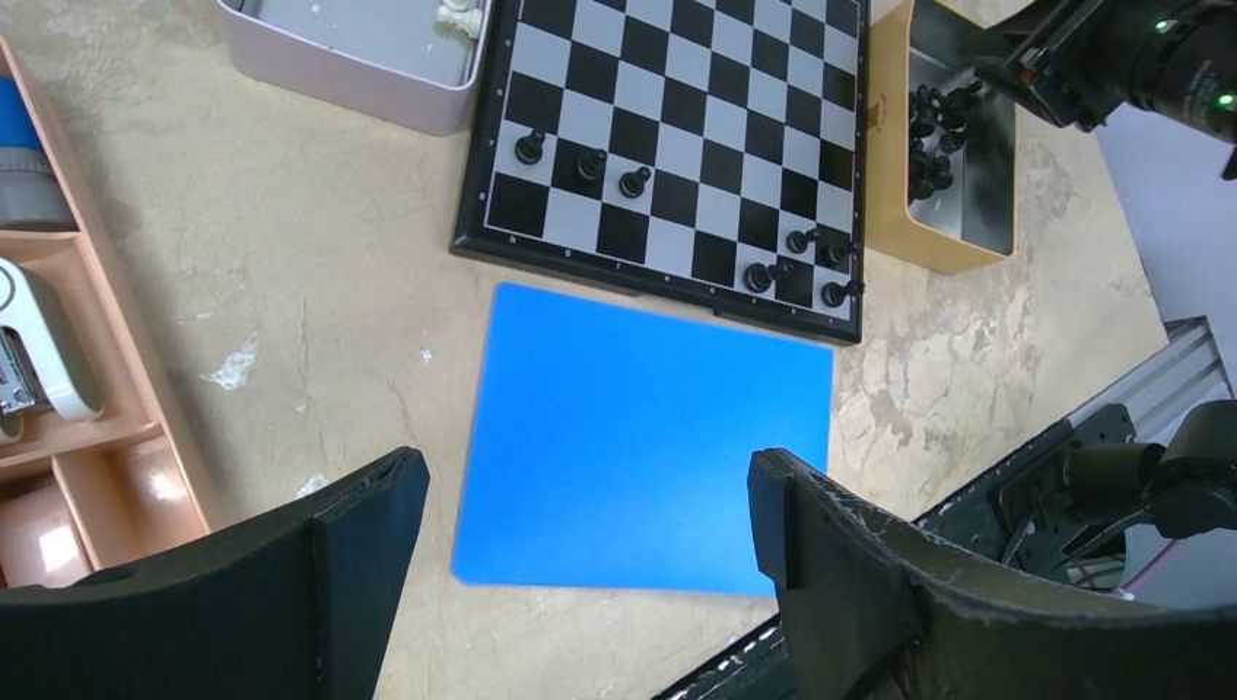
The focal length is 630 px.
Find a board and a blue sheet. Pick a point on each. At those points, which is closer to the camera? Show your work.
Board: pixel (706, 88), depth ≈ 40.7 cm
Blue sheet: pixel (633, 401), depth ≈ 36.7 cm
Comparison: 36.7 < 40.7
Closer: blue sheet
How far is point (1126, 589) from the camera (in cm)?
53.3
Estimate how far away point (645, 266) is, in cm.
37.1
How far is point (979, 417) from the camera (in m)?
0.500
